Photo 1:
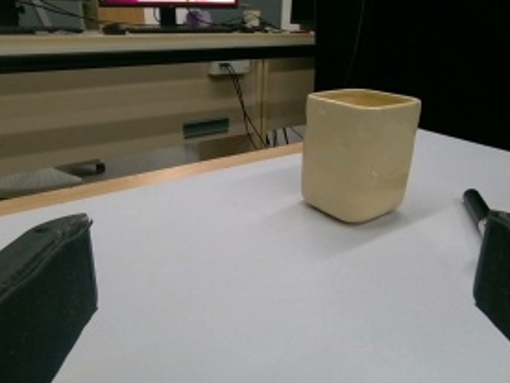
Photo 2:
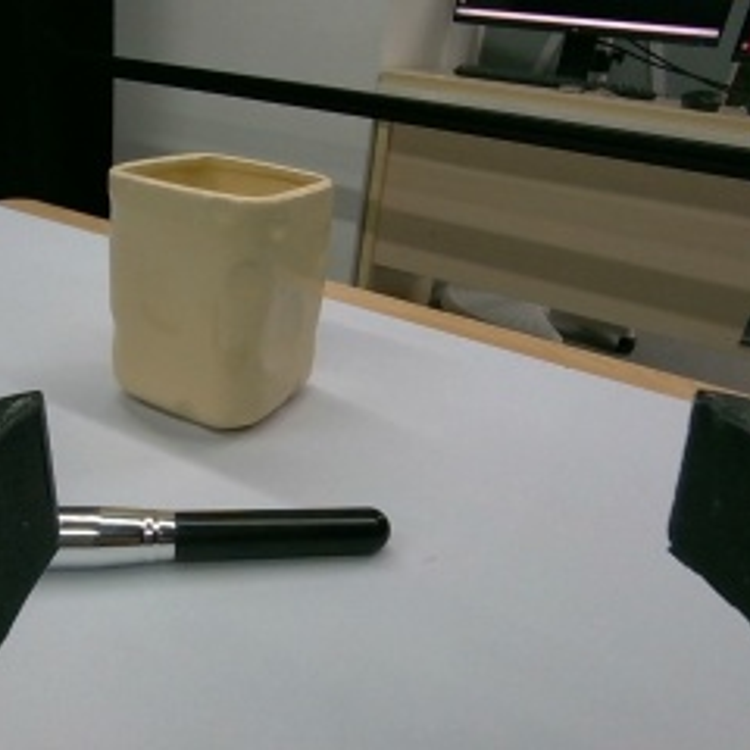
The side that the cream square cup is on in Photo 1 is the right.
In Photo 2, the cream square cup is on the left.
